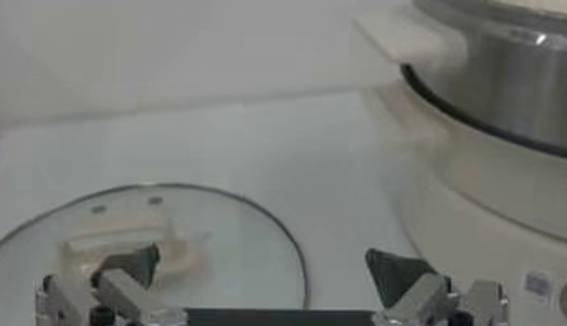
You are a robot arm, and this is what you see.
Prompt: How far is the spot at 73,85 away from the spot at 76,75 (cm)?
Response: That's roughly 1.5 cm.

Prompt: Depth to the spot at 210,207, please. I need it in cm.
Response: The camera is 50.8 cm from the spot at 210,207.

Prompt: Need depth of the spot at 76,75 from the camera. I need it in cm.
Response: Looks like 66.2 cm.

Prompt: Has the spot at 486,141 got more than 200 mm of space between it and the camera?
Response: yes

